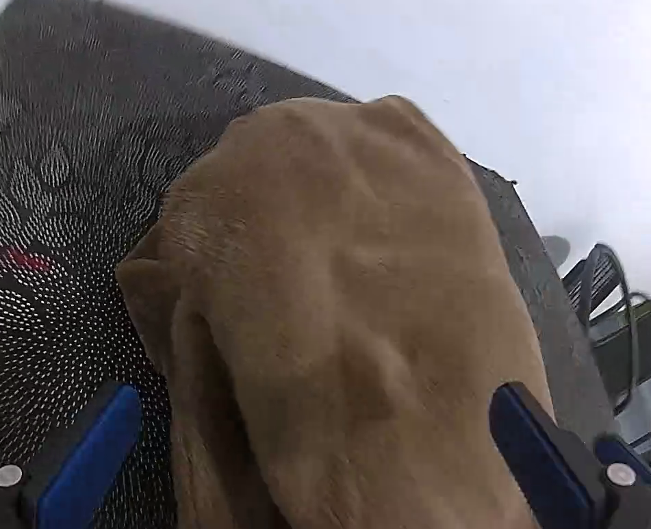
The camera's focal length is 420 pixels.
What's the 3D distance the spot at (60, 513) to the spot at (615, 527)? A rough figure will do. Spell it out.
one hundred one millimetres
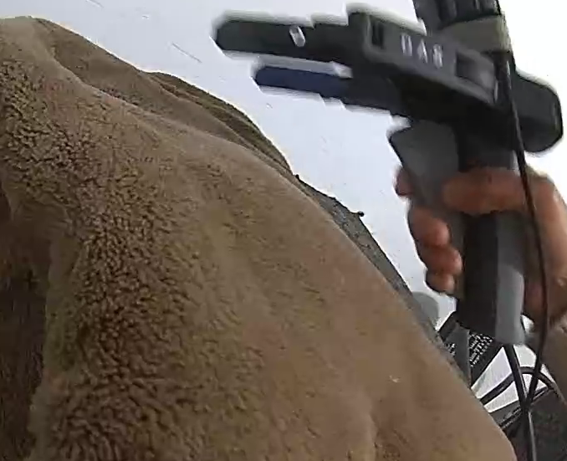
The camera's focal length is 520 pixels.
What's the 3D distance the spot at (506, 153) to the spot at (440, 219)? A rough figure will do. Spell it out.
forty-five millimetres
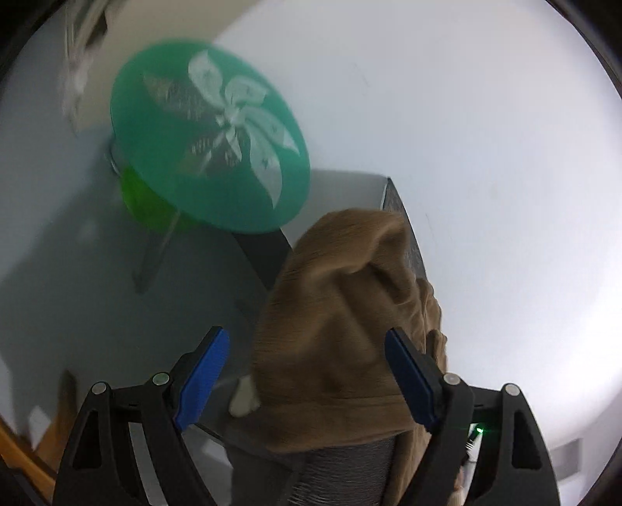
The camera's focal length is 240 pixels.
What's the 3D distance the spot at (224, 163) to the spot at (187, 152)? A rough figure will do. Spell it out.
sixty-four millimetres
